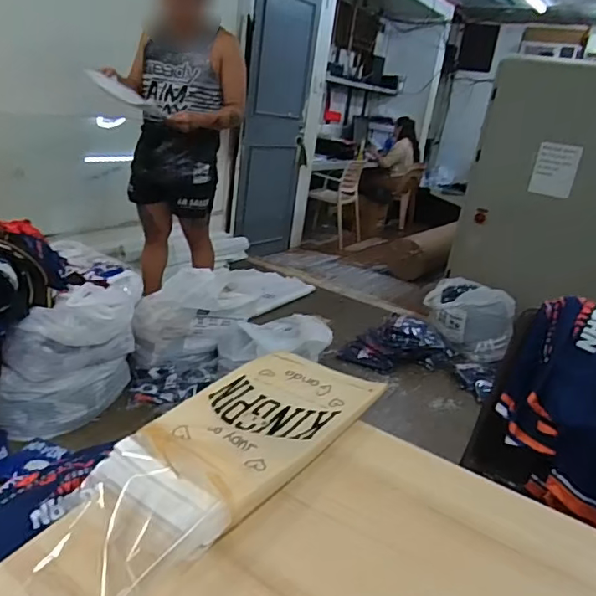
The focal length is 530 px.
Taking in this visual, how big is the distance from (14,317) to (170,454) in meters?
1.215

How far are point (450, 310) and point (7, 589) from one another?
7.960ft

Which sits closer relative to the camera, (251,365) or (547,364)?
(251,365)

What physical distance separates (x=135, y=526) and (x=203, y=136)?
1.853m

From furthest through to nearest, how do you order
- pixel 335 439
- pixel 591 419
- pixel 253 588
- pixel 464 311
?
pixel 464 311
pixel 591 419
pixel 335 439
pixel 253 588

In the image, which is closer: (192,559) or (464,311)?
(192,559)

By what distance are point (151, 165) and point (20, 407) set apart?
110.8 centimetres

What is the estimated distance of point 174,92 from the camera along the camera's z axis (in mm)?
2104

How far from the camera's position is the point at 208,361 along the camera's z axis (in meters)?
2.130

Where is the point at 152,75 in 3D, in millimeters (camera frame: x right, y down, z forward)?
(-596, -913, 2162)

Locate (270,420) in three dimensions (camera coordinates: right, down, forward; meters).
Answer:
(-0.040, 0.180, 0.772)

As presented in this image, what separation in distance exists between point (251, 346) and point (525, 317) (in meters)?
1.193

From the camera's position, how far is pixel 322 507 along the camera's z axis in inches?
26.44

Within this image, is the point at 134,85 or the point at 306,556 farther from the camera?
the point at 134,85

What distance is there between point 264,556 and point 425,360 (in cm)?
208.4

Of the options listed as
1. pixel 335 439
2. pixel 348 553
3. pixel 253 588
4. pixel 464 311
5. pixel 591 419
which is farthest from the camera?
pixel 464 311

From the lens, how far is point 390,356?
8.396 ft

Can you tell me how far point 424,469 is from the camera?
70.4cm

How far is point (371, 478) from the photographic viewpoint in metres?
0.705

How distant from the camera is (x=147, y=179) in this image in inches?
88.95

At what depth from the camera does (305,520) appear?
2.153 ft

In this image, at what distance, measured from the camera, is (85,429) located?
1.847 meters

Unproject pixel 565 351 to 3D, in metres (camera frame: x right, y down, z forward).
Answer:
(0.561, 0.113, 1.105)
